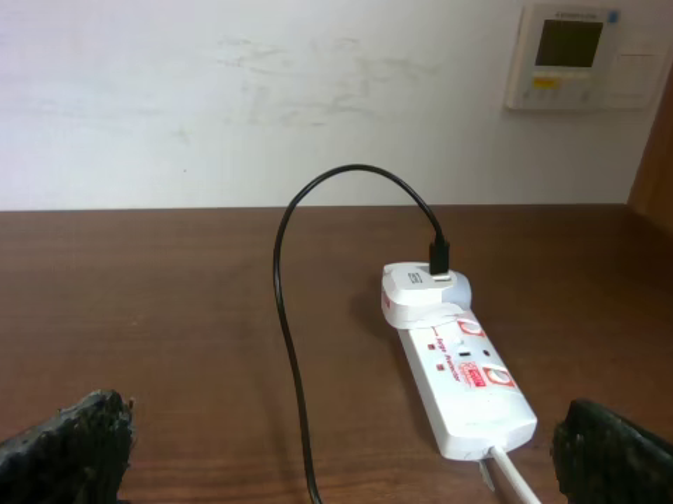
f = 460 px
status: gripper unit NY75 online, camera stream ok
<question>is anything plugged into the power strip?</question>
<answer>Yes, a white adapter is plugged into it.</answer>
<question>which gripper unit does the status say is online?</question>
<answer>The status says unit NY75 is online.</answer>
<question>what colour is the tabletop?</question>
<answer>The tabletop is brown.</answer>
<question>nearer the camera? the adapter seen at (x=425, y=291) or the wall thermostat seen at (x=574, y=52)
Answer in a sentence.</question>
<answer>Of the adapter seen at (x=425, y=291) and the wall thermostat seen at (x=574, y=52), the shallower in depth is the adapter.</answer>
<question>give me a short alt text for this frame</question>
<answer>A white power strip with a USB charger and a looping black cable on a wooden surface, in front of a pale wall with a control panel.</answer>
